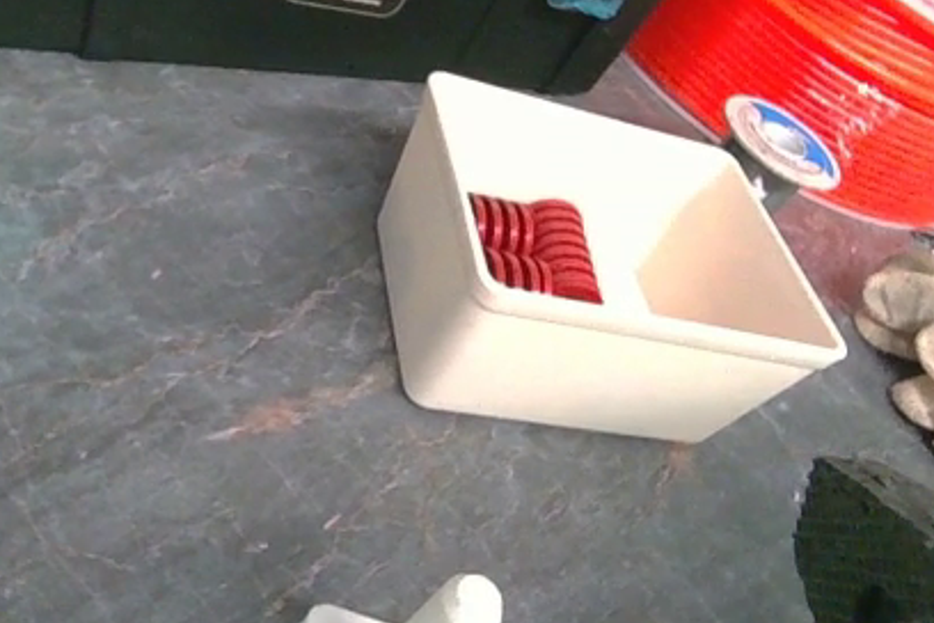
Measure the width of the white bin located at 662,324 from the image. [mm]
176 mm.
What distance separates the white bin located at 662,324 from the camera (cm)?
28.7 cm.
